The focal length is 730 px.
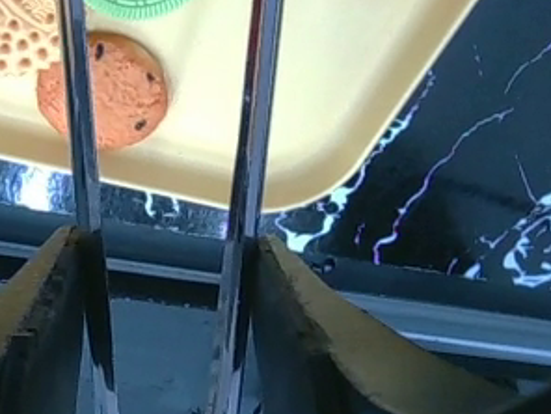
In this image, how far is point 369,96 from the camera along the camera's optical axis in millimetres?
246

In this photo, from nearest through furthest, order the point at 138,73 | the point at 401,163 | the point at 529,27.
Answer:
1. the point at 138,73
2. the point at 529,27
3. the point at 401,163

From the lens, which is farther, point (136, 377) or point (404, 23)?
point (136, 377)

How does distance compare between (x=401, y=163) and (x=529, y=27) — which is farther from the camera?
(x=401, y=163)

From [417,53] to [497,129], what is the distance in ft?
0.198

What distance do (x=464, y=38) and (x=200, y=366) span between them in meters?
0.196

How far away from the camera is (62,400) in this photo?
0.108 metres

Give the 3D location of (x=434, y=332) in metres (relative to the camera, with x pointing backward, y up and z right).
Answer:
(-0.370, -0.060, 0.075)

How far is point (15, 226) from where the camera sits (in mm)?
288

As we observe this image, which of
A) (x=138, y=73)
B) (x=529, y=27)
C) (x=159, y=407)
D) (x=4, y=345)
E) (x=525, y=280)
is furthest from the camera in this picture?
(x=159, y=407)

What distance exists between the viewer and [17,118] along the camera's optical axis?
0.756 ft

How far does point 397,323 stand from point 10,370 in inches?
11.76

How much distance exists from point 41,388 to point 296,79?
164 mm

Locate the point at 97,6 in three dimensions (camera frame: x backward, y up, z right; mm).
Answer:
(-191, 54, -48)

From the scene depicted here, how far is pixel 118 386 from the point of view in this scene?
1.161 feet

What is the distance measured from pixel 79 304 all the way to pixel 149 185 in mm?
128

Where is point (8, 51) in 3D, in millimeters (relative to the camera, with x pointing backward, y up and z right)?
(-201, 45, -77)

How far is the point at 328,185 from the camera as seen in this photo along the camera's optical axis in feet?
0.859

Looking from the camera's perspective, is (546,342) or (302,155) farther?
(546,342)

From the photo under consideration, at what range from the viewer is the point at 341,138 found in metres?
0.258

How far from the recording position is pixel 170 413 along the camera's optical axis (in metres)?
0.376

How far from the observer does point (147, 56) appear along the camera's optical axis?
0.220 meters

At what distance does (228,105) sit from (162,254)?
0.325 feet
